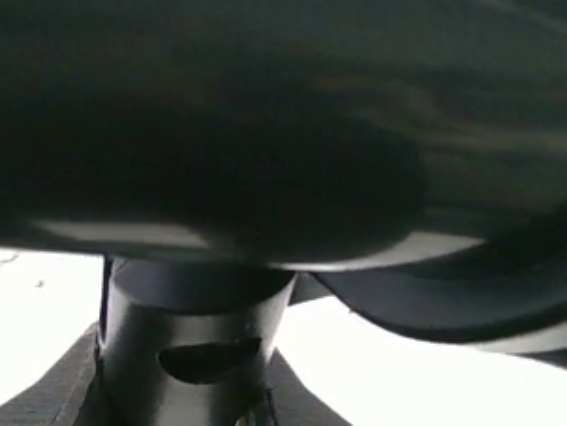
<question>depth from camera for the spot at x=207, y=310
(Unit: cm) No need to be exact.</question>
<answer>9</answer>
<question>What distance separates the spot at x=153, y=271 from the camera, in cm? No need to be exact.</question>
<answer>9</answer>
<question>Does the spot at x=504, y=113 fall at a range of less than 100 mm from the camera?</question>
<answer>yes</answer>
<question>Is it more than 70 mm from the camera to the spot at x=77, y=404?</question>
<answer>yes</answer>
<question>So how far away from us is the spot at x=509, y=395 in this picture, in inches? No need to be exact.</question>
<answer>11</answer>
